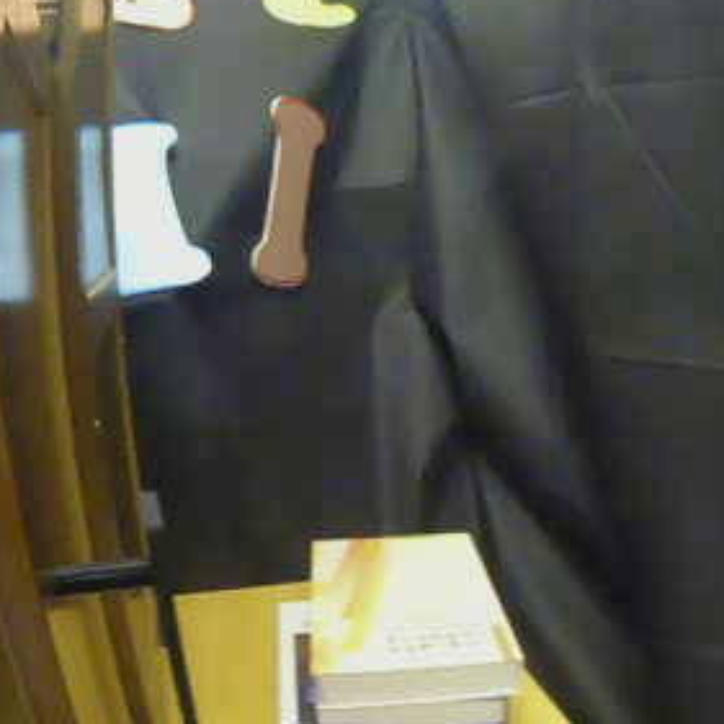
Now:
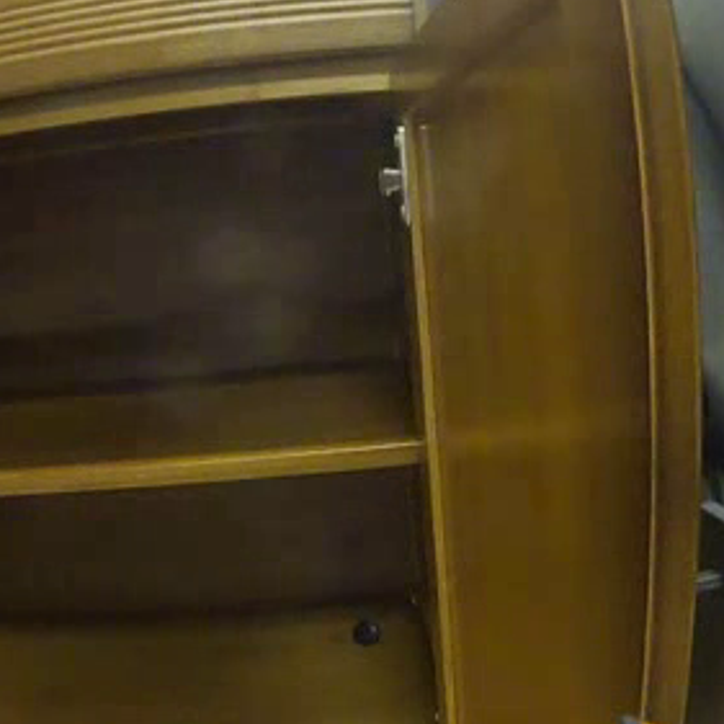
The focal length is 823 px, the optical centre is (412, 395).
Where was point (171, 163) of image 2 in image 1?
out of view
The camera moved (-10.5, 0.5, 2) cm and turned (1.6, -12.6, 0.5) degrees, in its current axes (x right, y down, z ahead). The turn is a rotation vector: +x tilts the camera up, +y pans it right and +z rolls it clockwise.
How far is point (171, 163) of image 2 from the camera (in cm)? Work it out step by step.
In image 1: out of view, so can't triangulate
Depth by eye ≈ 60.9 cm
